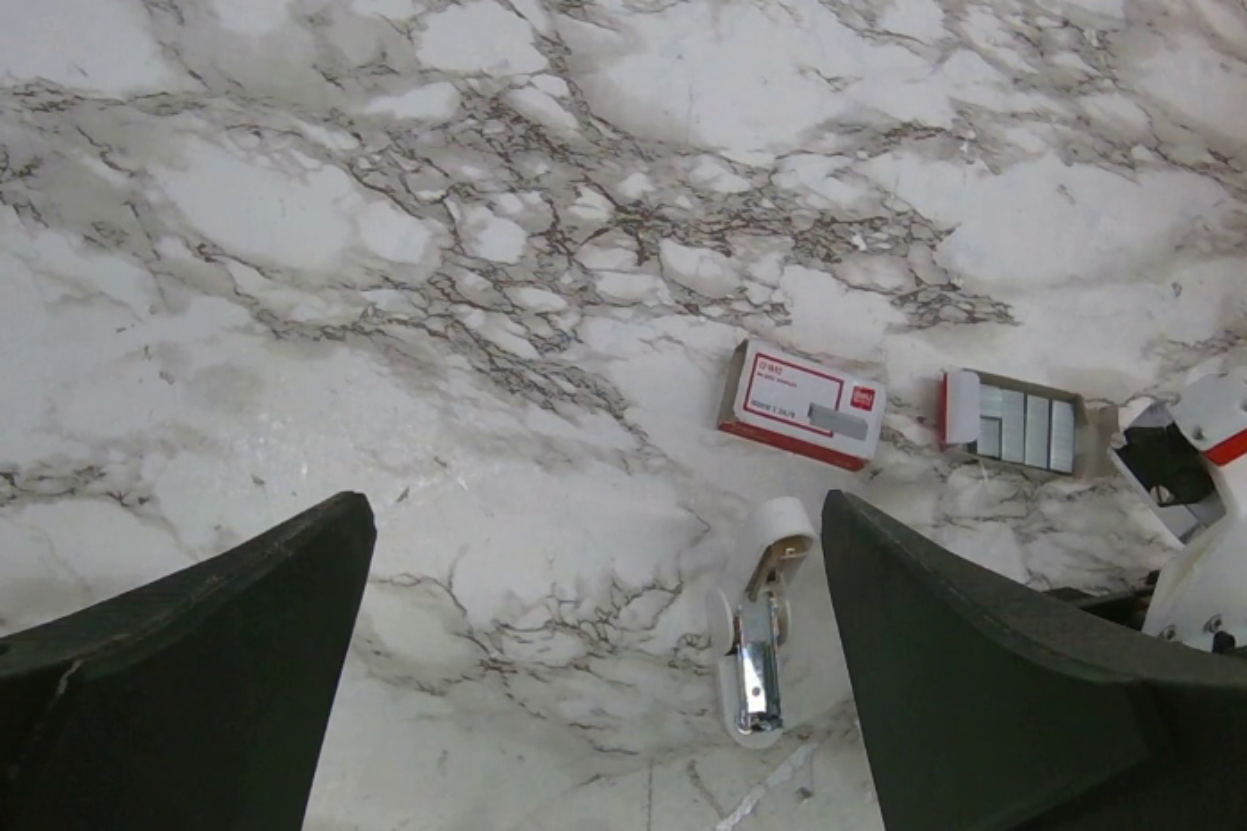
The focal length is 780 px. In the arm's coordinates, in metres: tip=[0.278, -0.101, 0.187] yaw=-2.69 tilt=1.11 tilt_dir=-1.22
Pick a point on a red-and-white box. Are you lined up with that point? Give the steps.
Red-and-white box: at (806, 410)
Where the gripper would land if lowered vertically: (521, 553)
Error right in the image ~ 0.120 m
Error up in the image ~ 0.061 m
Image right, in the arm's axes = (cos(yaw), sin(yaw)) = (cos(-2.69), sin(-2.69)) = (-0.900, -0.436)
Image up, in the arm's axes = (-sin(yaw), cos(yaw)) = (0.436, -0.900)
Move = error right * image right + error up * image up = 0.120 * (-0.900, -0.436) + 0.061 * (0.436, -0.900) = (-0.081, -0.107) m
Goal = tip + move = (0.278, -0.101) + (-0.081, -0.107) = (0.197, -0.208) m
Length of the move = sqrt((-0.081)**2 + (-0.107)**2) = 0.134 m
Lined up (within 0.02 m)? 0.134 >= 0.02, so no
